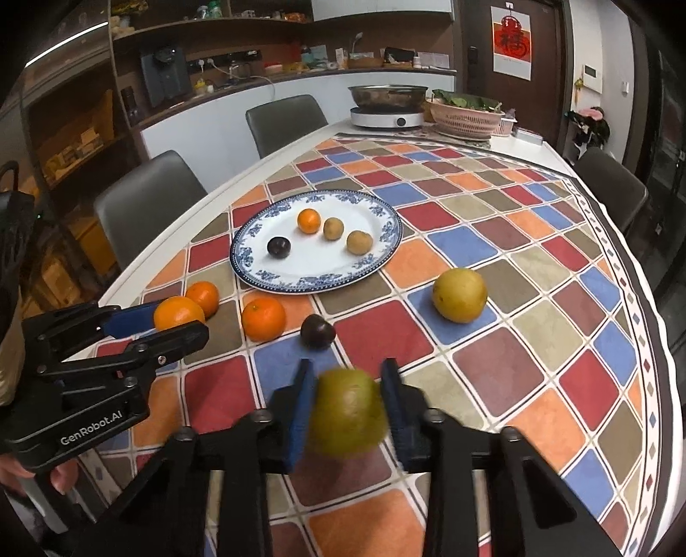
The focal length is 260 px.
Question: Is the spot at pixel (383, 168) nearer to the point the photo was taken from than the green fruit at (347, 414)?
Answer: no

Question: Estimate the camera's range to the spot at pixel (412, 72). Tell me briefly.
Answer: It's about 132.2 cm away.

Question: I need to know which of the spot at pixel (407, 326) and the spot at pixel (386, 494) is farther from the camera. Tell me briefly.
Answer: The spot at pixel (407, 326).

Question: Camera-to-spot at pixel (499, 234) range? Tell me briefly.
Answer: Roughly 31.0 cm.

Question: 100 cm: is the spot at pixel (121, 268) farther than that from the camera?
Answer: no

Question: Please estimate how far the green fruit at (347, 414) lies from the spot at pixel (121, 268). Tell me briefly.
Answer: About 86.7 cm.

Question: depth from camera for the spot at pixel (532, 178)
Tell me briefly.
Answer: I'd say 45.0 cm.

